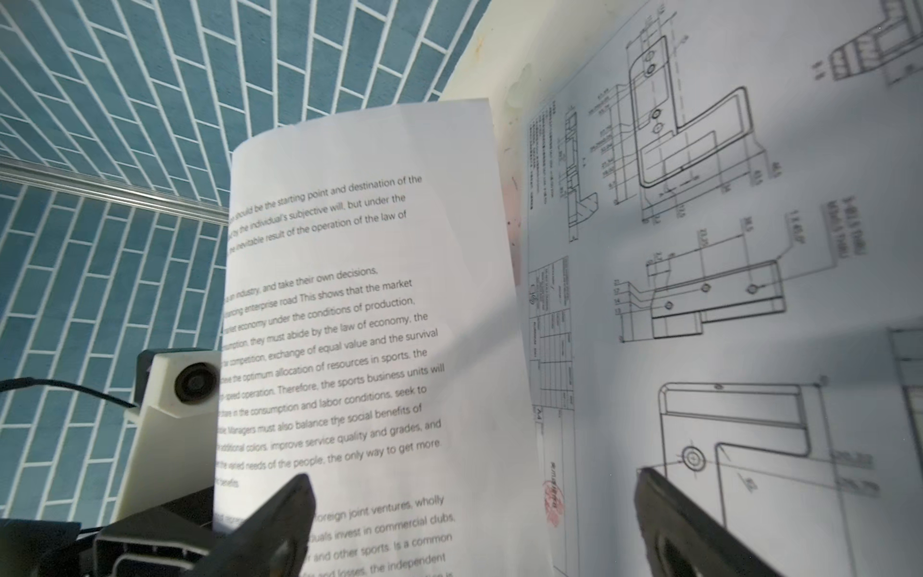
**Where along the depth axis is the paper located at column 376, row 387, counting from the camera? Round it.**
12 cm

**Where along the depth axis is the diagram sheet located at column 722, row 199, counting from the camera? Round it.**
13 cm

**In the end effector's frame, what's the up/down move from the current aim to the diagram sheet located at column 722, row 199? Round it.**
6 cm up

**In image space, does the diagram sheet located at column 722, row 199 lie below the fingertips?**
No

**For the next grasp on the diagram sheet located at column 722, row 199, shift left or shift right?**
Right

